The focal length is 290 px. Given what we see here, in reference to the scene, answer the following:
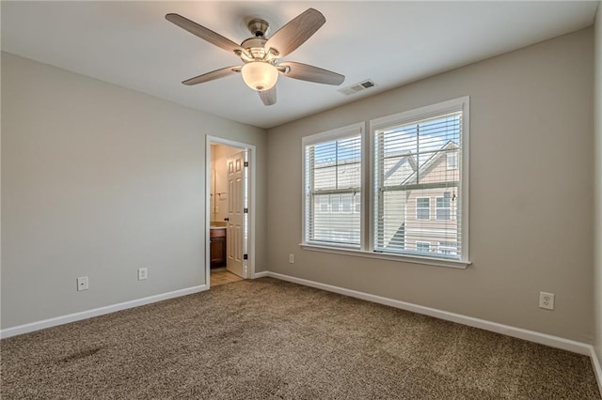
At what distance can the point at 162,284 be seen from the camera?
351 centimetres

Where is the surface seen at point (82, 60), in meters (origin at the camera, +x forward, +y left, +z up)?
(2.64, 2.00, 1.28)

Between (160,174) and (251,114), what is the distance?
1.46 metres

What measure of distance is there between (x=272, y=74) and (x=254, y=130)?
2681 millimetres

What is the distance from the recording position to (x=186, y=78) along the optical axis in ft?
9.84

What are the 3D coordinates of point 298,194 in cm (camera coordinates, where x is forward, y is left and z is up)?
(431, 4, 8)

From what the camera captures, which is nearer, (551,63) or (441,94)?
(551,63)

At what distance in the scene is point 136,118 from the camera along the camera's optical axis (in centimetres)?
332

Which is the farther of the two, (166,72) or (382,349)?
(166,72)

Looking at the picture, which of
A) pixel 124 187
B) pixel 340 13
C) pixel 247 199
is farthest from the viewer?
pixel 247 199

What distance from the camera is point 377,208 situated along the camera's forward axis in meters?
3.39

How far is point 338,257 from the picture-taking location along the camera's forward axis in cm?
378

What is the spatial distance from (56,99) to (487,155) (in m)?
4.07

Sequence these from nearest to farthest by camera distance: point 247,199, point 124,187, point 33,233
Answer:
point 33,233
point 124,187
point 247,199

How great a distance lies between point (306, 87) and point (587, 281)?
116 inches

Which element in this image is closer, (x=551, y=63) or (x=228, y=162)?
(x=551, y=63)

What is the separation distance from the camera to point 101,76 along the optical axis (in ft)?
9.68

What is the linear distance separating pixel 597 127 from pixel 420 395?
6.92 feet

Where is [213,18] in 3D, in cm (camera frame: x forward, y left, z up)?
(206, 63, 130)

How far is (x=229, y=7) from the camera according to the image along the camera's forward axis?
1.94 m

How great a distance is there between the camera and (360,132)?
355 centimetres

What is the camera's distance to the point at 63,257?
278 centimetres

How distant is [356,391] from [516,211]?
196cm
